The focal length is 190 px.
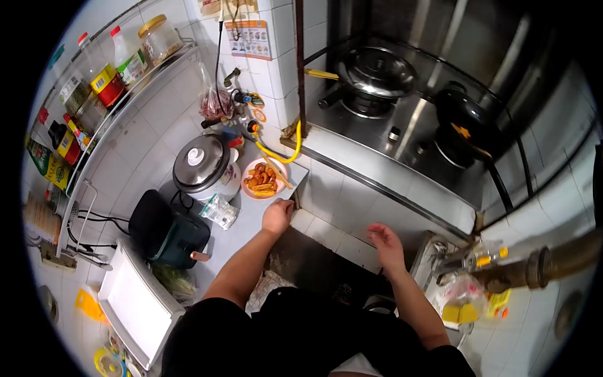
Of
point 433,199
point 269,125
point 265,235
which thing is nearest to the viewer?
point 265,235

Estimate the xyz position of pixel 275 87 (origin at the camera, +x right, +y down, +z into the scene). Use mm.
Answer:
(-126, -318, 546)

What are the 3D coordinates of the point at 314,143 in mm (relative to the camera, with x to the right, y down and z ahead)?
(-3, -177, 744)

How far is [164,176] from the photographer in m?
0.61

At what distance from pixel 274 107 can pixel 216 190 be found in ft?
1.20

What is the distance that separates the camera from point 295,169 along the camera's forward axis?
0.86m

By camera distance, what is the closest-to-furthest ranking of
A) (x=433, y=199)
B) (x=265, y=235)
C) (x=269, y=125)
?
(x=265, y=235), (x=433, y=199), (x=269, y=125)

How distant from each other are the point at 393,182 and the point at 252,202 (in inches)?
22.33

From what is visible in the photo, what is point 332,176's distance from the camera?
82.3 centimetres

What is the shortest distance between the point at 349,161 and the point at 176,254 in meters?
0.81

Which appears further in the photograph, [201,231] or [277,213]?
[201,231]

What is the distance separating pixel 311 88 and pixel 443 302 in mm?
1017

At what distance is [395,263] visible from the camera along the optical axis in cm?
37.1

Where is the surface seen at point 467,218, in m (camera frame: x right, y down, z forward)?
(0.615, 0.120, 0.596)

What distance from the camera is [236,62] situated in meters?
0.51

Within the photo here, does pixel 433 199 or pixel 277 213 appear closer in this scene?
pixel 277 213

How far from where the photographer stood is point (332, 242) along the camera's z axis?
1.34 m

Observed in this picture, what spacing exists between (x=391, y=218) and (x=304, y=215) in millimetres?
721

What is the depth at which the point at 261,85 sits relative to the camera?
0.55m

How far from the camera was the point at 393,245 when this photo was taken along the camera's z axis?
0.39 metres

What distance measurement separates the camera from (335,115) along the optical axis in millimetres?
849

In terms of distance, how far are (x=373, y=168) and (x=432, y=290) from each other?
0.56 metres
